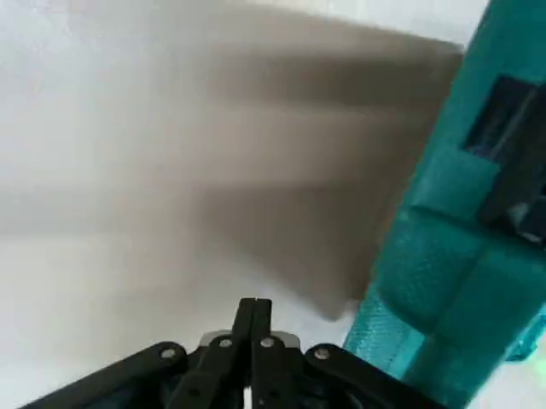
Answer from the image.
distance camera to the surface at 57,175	245 mm
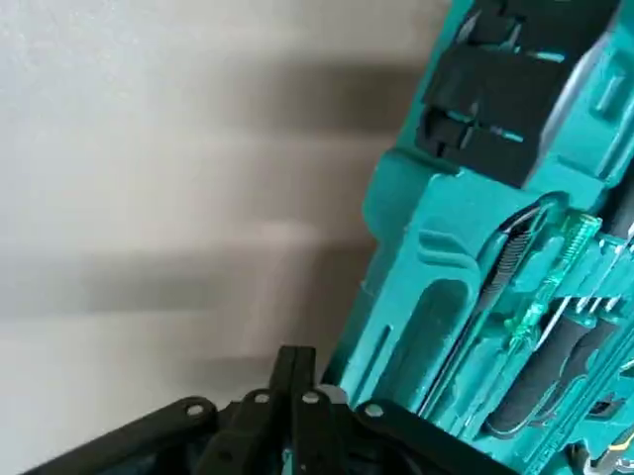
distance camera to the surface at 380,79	193 mm
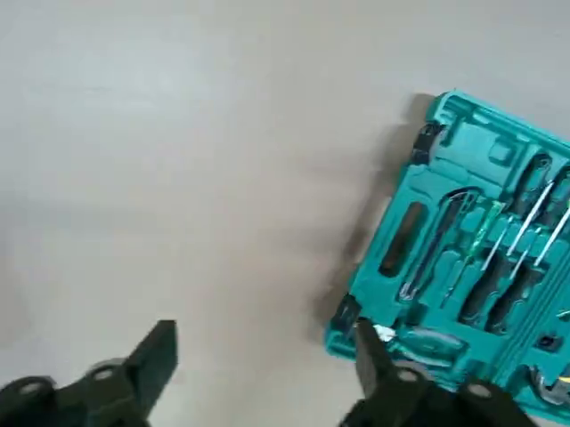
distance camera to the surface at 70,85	382 mm
